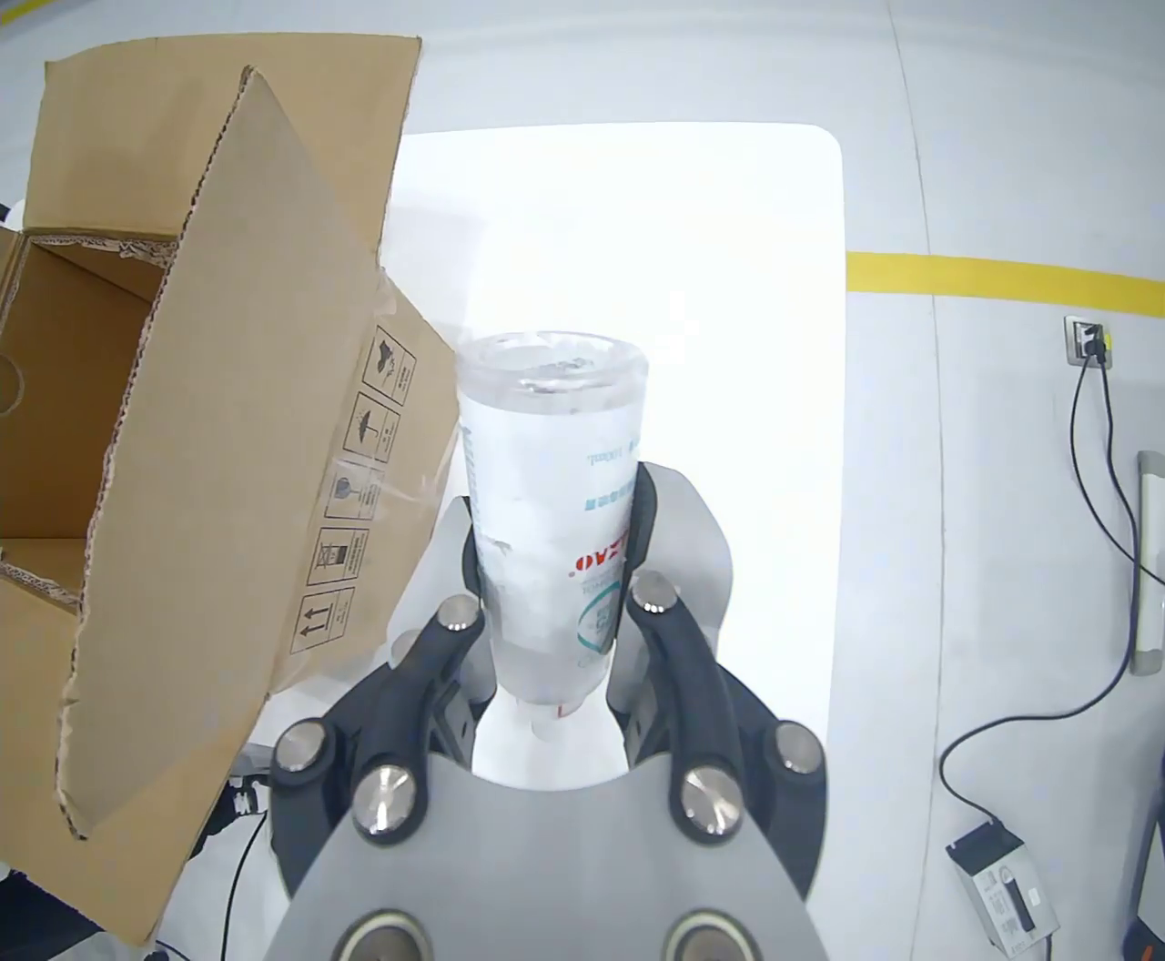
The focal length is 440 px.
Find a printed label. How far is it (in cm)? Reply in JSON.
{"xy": [547, 454], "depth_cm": 8.3}
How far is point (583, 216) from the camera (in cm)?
39.6
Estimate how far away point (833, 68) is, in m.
1.06
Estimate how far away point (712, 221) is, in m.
0.38
